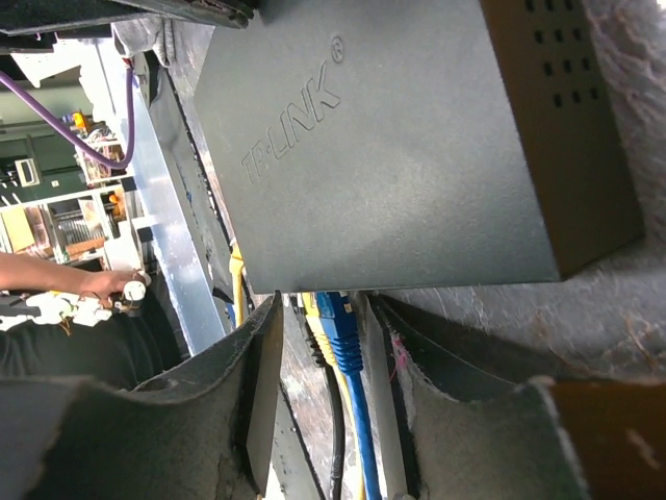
### Check which of pixel column 161, row 23 and pixel column 376, row 36 is farther from the camera. Reply in plain English.
Given pixel column 161, row 23 and pixel column 376, row 36, the farther one from the lens is pixel column 161, row 23.

### Tell me the distance between the camera and pixel column 291, row 157. Reply in plain English.
The depth of pixel column 291, row 157 is 12.1cm.

### Which is closer to where the photo was taken from, pixel column 225, row 213 or pixel column 222, row 403? Reply in plain English.
In the comparison between pixel column 225, row 213 and pixel column 222, row 403, the closer to the camera is pixel column 222, row 403.

### In this picture, how far from the camera is pixel column 344, row 95? Reply in plain English.
The picture puts pixel column 344, row 95 at a depth of 8.9cm.

### Checking: how far is pixel column 563, row 103 from my camera right now? Reply in plain English.
The depth at pixel column 563, row 103 is 6.1cm.

### Straight-line distance, pixel column 225, row 213 to pixel column 344, row 95? Reply in plain English.
The estimated distance from pixel column 344, row 95 to pixel column 225, row 213 is 22.9cm.

### How far is it from pixel column 563, row 103 over to pixel column 222, row 403? Reply in plain English.
The segment joining pixel column 563, row 103 and pixel column 222, row 403 has a length of 7.2cm.

